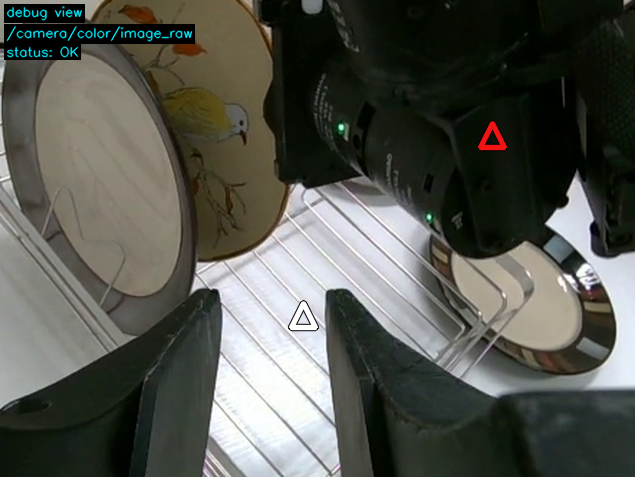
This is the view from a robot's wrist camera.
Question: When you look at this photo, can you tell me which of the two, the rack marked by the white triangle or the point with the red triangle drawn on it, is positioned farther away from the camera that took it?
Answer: the rack marked by the white triangle

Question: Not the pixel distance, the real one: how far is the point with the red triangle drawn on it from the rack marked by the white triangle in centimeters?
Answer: 36.9 cm

